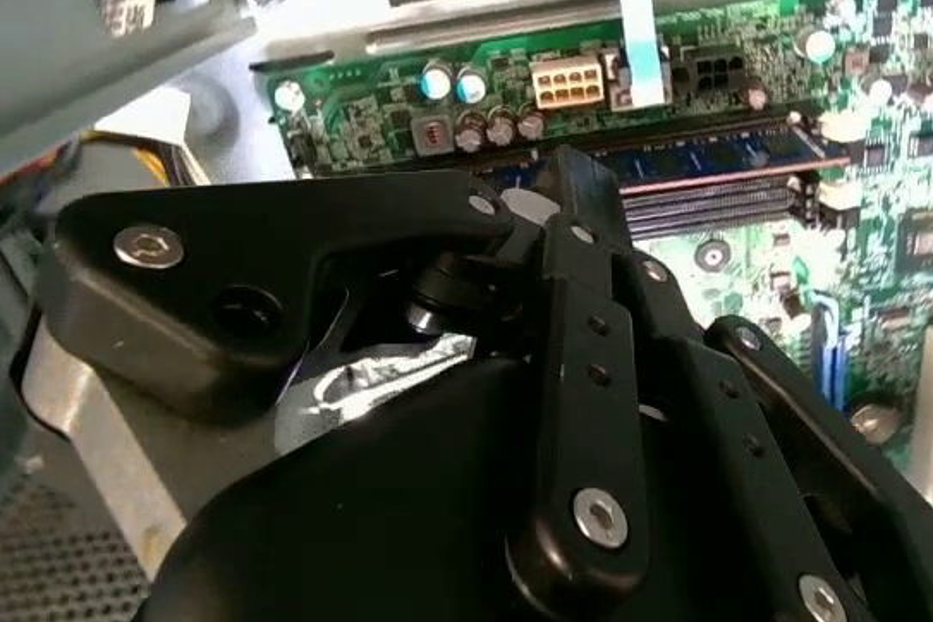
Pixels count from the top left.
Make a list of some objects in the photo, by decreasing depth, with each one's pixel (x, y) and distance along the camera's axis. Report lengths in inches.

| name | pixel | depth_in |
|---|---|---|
| black cable | [177, 172] | 7.9 |
| blue RAM module | [774, 148] | 7.0 |

